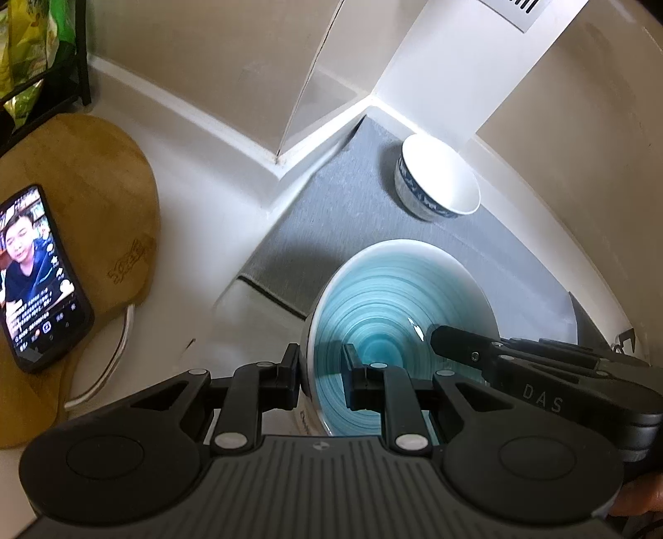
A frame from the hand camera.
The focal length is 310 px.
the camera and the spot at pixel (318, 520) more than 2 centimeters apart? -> Yes.
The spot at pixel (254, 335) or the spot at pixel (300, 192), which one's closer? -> When the spot at pixel (300, 192) and the spot at pixel (254, 335) are compared by distance to the camera, the closer is the spot at pixel (254, 335).
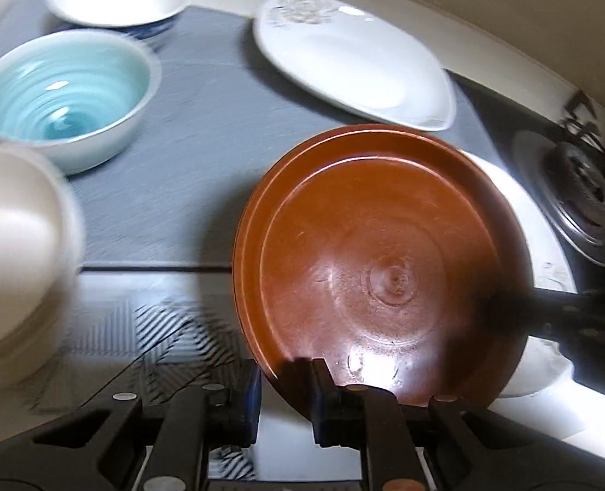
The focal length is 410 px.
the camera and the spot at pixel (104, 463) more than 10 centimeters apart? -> No.
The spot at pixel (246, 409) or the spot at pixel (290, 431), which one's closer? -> When the spot at pixel (290, 431) and the spot at pixel (246, 409) are compared by distance to the camera, the closer is the spot at pixel (246, 409).
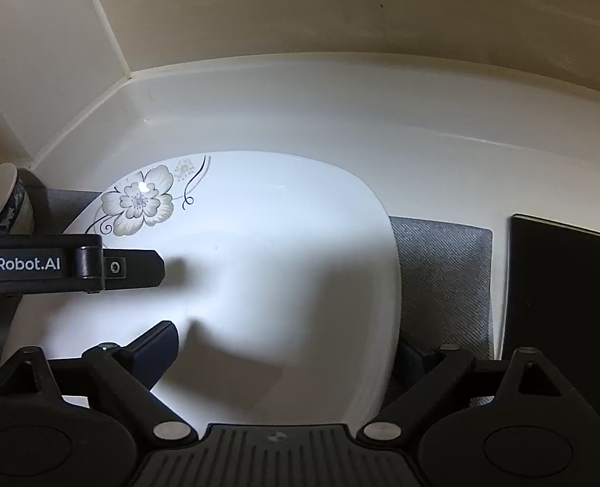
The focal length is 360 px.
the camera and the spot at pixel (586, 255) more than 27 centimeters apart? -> No.
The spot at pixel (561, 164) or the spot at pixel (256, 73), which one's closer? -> When the spot at pixel (256, 73) and the spot at pixel (561, 164) are compared by distance to the camera, the closer is the spot at pixel (561, 164).
